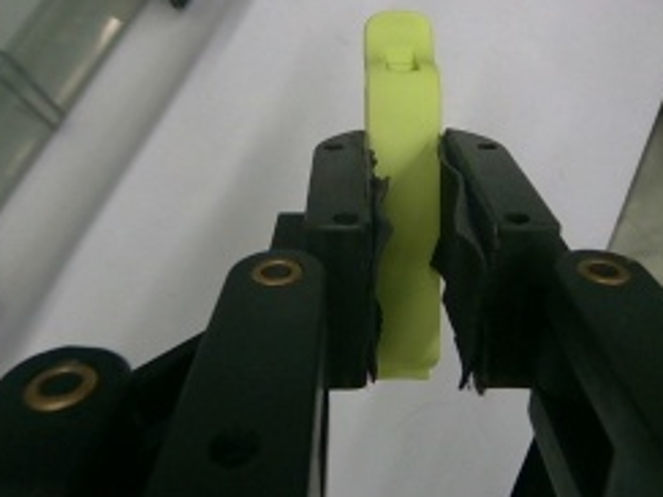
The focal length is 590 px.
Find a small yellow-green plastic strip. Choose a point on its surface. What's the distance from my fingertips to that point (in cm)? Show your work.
Where the fingertips would meet: at (417, 240), depth ≈ 11.2 cm
Small yellow-green plastic strip: at (400, 93), depth ≈ 9.1 cm
Forward = object depth − fingertip depth = 9.1 − 11.2 = -2.1 cm
Right of the fingertips ≈ -0.5 cm
Down from the fingertips ≈ -2.4 cm
Distance = √(forward² + right² + down²) = √((-2.1)² + (-0.5)² + (-2.4)²) = 3.2 cm
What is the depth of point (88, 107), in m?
0.16
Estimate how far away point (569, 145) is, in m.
0.18
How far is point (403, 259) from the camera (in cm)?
9.4
